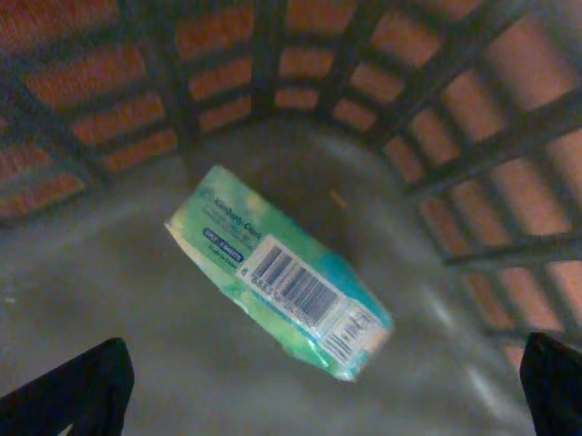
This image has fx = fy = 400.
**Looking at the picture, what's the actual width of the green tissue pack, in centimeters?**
3.2 cm

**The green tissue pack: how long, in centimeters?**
7.6 cm

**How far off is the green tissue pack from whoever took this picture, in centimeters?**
12.4 cm

